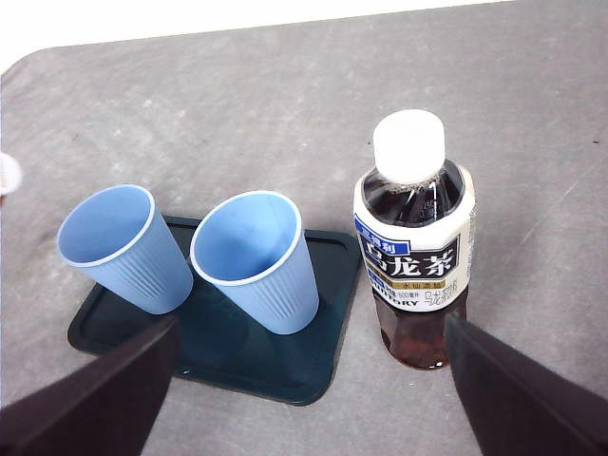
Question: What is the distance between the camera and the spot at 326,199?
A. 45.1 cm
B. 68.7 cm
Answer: A

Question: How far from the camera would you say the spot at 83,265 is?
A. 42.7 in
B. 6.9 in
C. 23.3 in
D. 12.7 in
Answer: D

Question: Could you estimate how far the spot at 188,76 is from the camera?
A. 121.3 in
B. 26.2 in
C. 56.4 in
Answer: B

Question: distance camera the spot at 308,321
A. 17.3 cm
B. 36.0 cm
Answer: B

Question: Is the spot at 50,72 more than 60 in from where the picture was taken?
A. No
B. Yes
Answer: A

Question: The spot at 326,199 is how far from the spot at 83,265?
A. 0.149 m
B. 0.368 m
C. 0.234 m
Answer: C

